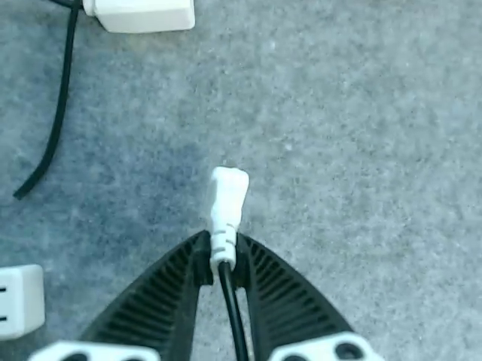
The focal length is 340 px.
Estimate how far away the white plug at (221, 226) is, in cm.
13.2
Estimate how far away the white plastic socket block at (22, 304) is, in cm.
14.6
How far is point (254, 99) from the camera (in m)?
0.197
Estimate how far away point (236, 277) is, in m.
0.119
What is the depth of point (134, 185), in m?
0.183
